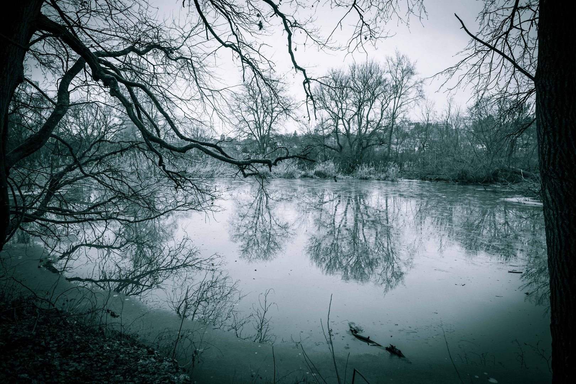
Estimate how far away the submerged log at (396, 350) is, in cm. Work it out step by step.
Endpoints: (387, 346), (404, 357)
Physical size ≈ 19.7 cm
Size in the image = √((404 − 387)² + (357 − 346)²) = 20 px
Focal length ≈ 290 px
Depth = focal length × physical size ÷ size in the image = 290 × 19.7 ÷ 20 = 285.6 cm
